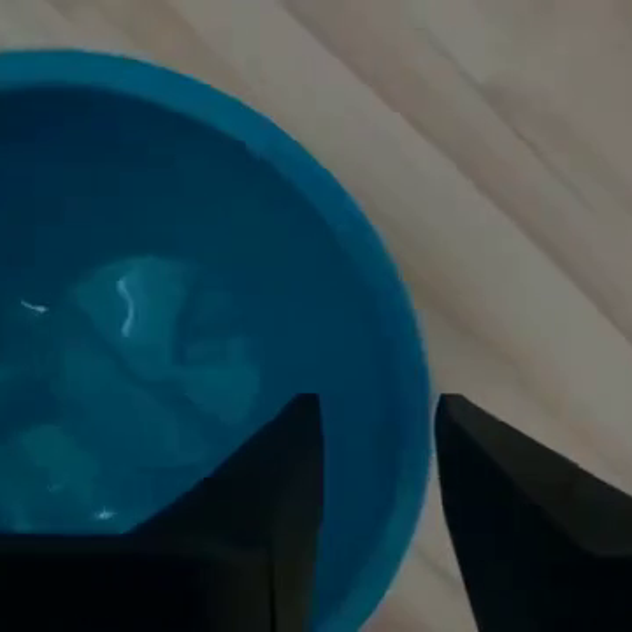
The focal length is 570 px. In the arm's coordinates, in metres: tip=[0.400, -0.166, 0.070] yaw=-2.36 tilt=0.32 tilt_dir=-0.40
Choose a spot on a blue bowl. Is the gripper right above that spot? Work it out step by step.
Blue bowl: at (48, 225)
Spot straight below the gripper: (380, 360)
Error right in the image ~ -0.086 m
Error up in the image ~ 0.040 m
Image right, in the arm's axes = (cos(yaw), sin(yaw)) = (cos(-2.36), sin(-2.36)) = (-0.710, -0.704)
Image up, in the arm's axes = (-sin(yaw), cos(yaw)) = (0.704, -0.710)
Move = error right * image right + error up * image up = -0.086 * (-0.710, -0.704) + 0.040 * (0.704, -0.710) = (0.089, 0.032) m
New position = tip + move = (0.400, -0.166) + (0.089, 0.032) = (0.489, -0.134) m
Length of the move = sqrt(0.089**2 + 0.032**2) = 0.095 m
Lined up (within 0.02 m)? 0.095 >= 0.02, so no
